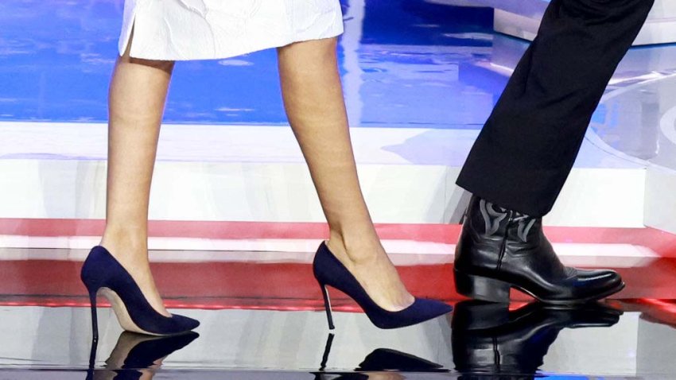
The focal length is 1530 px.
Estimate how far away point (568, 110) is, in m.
2.73
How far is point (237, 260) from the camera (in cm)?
304.1
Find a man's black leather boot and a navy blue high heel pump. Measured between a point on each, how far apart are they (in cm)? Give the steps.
Man's black leather boot: pixel (520, 261), depth ≈ 280.4 cm
Navy blue high heel pump: pixel (362, 298), depth ≈ 256.6 cm
Difference in the image plane ≈ 29.8 cm
Depth difference = 280.4 − 256.6 = 23.8 cm
Distance = √(difference in the image plane² + depth difference²) = √(29.8² + 23.8²) = 38.1 cm
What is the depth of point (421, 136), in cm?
349.2
